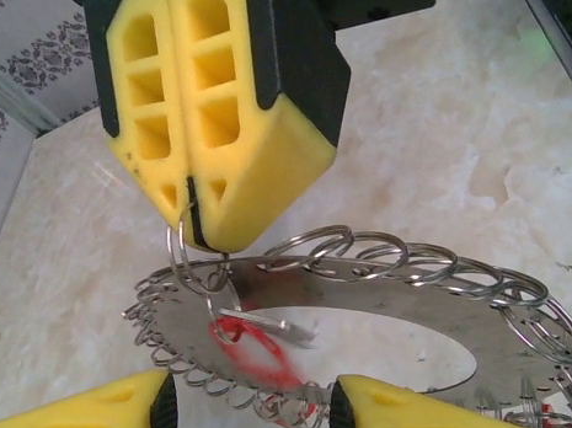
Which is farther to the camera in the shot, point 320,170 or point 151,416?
point 320,170

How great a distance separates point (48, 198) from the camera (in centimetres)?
65.9

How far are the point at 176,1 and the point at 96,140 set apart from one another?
0.628 m

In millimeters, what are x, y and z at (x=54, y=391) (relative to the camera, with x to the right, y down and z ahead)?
(-224, 172, 448)

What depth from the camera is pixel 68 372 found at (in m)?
0.454

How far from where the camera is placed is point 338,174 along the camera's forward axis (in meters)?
0.427

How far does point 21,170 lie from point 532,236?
75.0 cm

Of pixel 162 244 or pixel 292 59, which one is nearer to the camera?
pixel 292 59

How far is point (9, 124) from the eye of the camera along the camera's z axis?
2.615 ft

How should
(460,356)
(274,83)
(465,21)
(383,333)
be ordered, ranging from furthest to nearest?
(465,21) > (383,333) > (460,356) > (274,83)

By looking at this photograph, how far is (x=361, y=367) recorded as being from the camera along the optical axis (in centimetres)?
32.5

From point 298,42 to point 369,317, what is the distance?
10.42 inches

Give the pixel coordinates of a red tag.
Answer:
(260, 362)

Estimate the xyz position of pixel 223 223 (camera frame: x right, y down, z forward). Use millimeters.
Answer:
(-14, 2, 110)

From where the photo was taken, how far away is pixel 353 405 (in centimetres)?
7.8

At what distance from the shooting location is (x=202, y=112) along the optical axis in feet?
0.356

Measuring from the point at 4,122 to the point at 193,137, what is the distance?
0.835 metres

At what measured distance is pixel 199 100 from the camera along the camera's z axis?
0.107 metres
